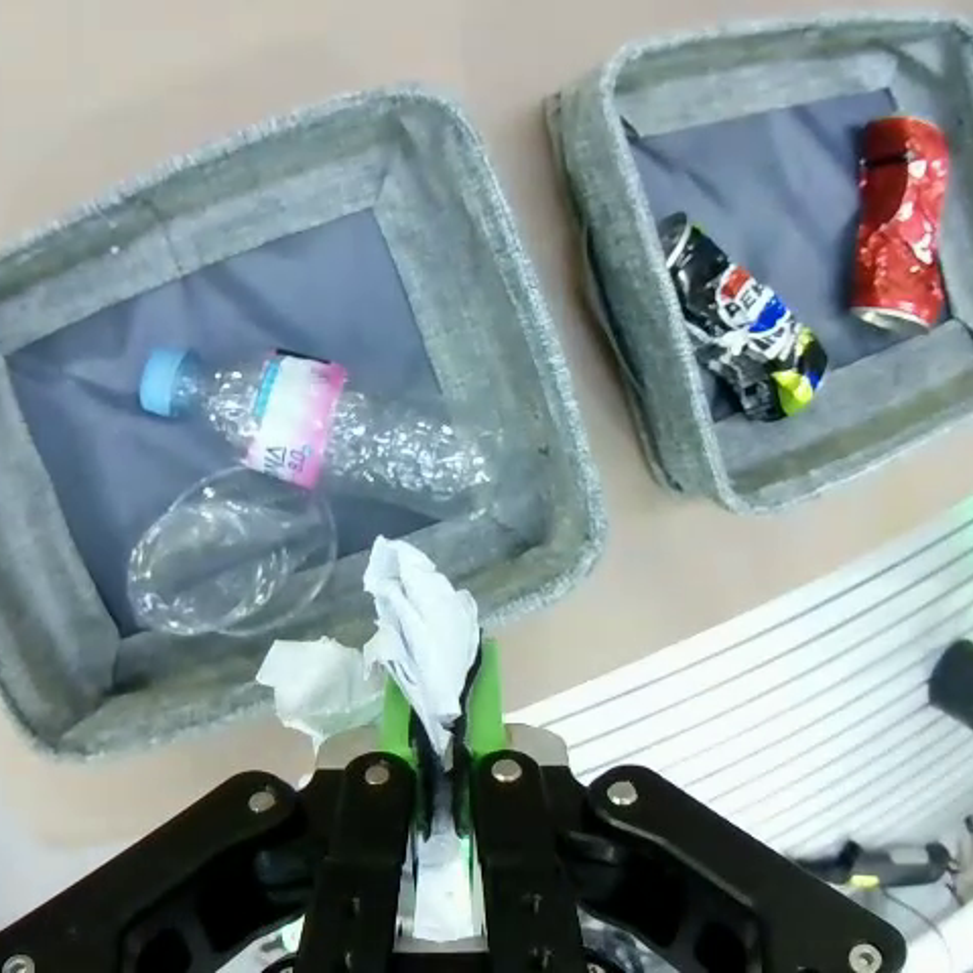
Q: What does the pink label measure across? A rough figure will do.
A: approx. 3 centimeters
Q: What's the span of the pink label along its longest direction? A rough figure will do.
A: approx. 5 centimeters
